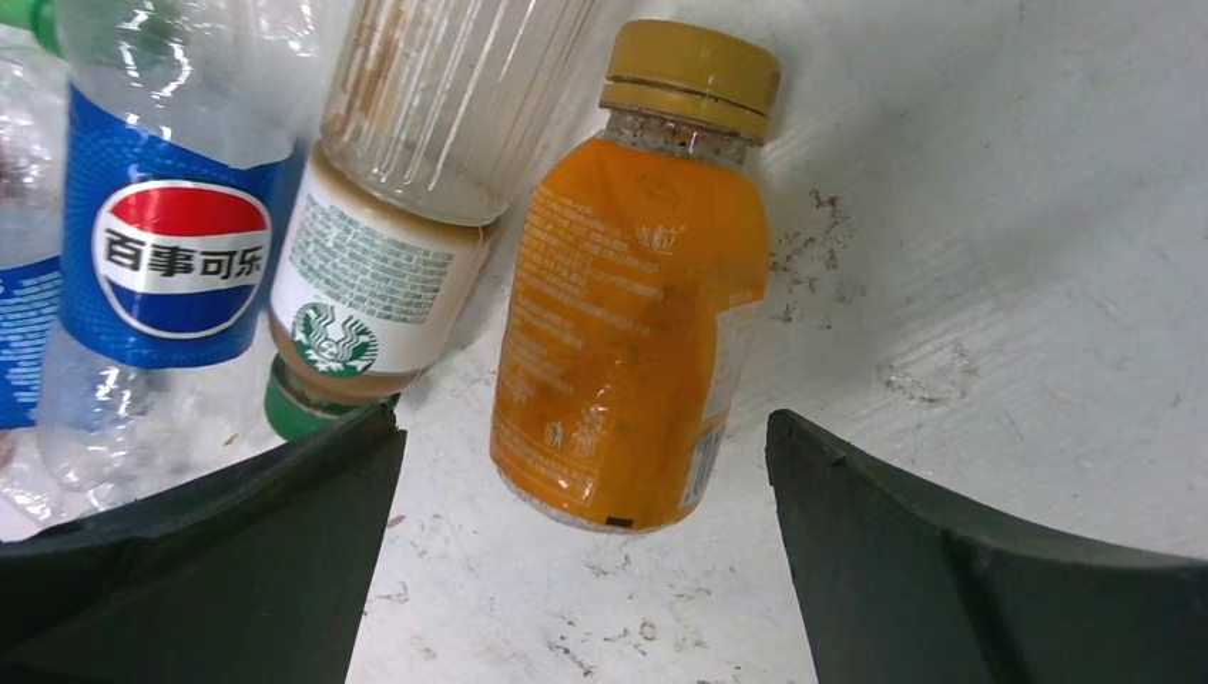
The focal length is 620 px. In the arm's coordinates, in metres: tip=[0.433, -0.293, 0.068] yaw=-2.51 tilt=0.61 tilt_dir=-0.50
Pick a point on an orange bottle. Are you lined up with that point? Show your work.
Orange bottle: at (628, 328)
Going straight down, the gripper lands at: (579, 419)
Gap right in the picture ≈ 0.012 m
Gap up in the picture ≈ 0.026 m
Picture right, in the arm's axes = (cos(yaw), sin(yaw)) = (cos(-2.51), sin(-2.51)) = (-0.807, -0.590)
Picture up, in the arm's axes = (-sin(yaw), cos(yaw)) = (0.590, -0.807)
Move = gap right × picture right + gap up × picture up = 0.012 × (-0.807, -0.590) + 0.026 × (0.590, -0.807) = (0.006, -0.028) m
New position = tip + move = (0.433, -0.293) + (0.006, -0.028) = (0.439, -0.321) m
Length of the move = √(0.006² + (-0.028)²) = 0.029 m
Lined up (within 0.02 m)? 0.029 ≥ 0.02, so no
